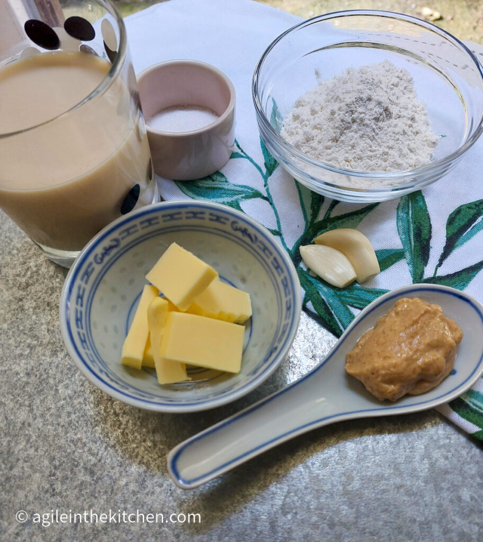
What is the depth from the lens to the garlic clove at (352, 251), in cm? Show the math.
Opposite edges: (329, 230), (377, 274)
True size parallel to the image plane: about 3.0 cm
Apparent size = sqrt((377 - 329)^2 + (274 - 230)^2) = 65 px
Focal length: about 470 px
Distance from the camera = focal length * true size / apparent size = 470 * 3.0 / 65 = 21.7 cm
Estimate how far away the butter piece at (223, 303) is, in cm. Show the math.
Opposite edges: (193, 301), (251, 314)
True size parallel to the image plane: about 2.5 cm
Apparent size = sqrt((251 - 193)^2 + (314 - 301)^2) = 59 px
Distance from the camera = focal length * true size / apparent size = 470 * 2.5 / 59 = 19.9 cm
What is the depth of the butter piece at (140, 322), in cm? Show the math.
Opposite edges: (152, 286), (129, 367)
True size parallel to the image plane: about 3.3 cm
Apparent size = sqrt((152 - 129)^2 + (367 - 286)^2) = 84 px
Distance from the camera = focal length * true size / apparent size = 470 * 3.3 / 84 = 18.5 cm
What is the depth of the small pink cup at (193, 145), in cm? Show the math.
Opposite edges: (186, 60), (186, 181)
True size parallel to the image plane: about 6.2 cm
Apparent size = 181 - 60 = 121 px
Distance from the camera = focal length * true size / apparent size = 470 * 6.2 / 121 = 24.1 cm
